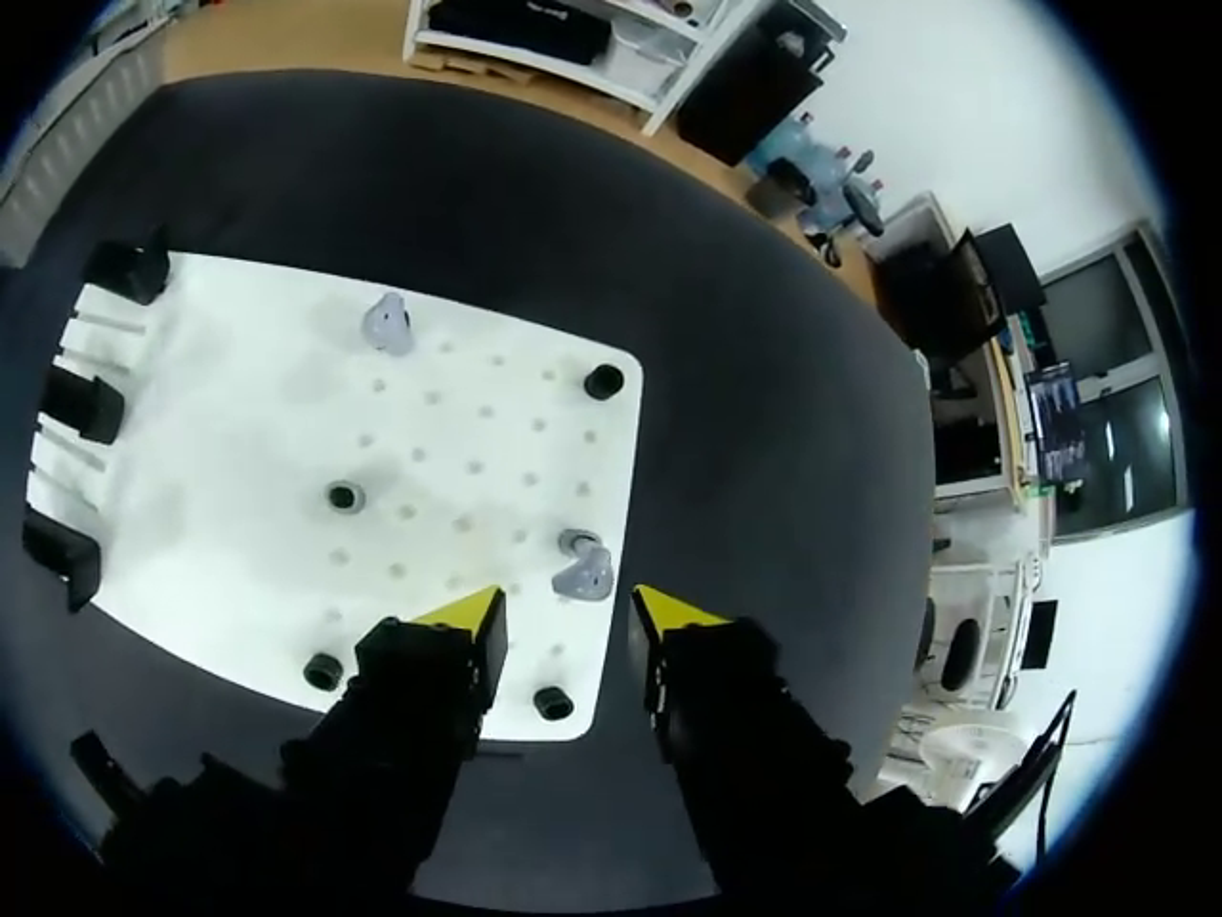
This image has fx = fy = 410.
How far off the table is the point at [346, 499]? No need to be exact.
15 millimeters.

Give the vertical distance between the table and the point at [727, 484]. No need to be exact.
0 millimeters.

